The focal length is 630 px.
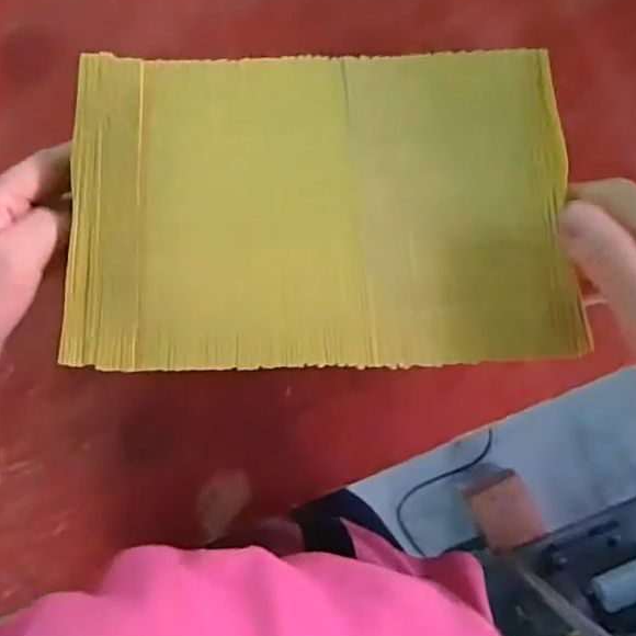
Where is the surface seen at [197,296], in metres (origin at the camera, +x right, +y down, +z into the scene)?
(-0.062, -0.013, 0.317)

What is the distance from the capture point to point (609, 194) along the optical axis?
0.326m

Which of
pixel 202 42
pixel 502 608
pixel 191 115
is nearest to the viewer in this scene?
pixel 191 115

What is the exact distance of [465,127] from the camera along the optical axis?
12.77 inches

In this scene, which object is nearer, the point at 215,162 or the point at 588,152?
the point at 215,162

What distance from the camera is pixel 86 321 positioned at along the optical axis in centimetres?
31.2

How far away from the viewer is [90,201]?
0.312 m

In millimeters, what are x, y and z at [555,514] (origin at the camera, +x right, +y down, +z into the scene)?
(466, 375, 1343)

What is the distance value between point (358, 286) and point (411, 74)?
0.116 m

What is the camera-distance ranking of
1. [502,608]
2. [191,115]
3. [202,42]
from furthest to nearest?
[502,608], [202,42], [191,115]

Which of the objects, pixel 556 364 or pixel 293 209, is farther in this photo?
pixel 556 364

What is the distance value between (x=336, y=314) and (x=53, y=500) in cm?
24.5

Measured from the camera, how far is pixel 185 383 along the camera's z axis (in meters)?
0.430

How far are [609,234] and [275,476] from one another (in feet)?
0.830

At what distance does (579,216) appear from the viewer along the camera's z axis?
0.299m

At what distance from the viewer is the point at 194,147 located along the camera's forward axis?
31.5 centimetres

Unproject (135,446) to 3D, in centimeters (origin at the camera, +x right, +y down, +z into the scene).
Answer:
(-12.3, 8.2, 42.8)

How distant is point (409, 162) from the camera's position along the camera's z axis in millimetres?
320

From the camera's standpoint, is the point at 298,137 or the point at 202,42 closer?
the point at 298,137

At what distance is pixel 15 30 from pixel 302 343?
321 millimetres

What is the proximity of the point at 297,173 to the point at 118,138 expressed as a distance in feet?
0.309

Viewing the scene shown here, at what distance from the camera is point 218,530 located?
427mm

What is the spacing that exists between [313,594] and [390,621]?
1.33 inches
